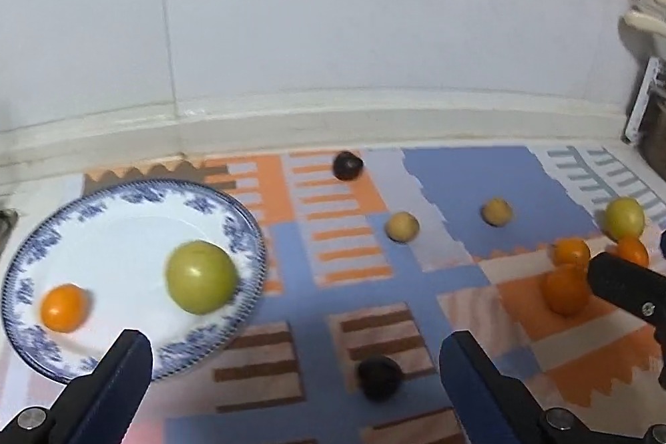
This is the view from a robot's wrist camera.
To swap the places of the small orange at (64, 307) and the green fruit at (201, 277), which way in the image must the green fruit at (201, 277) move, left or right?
left
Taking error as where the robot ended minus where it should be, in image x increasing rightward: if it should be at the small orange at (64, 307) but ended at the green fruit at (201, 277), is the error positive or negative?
positive
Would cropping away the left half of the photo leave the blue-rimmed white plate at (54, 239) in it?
no
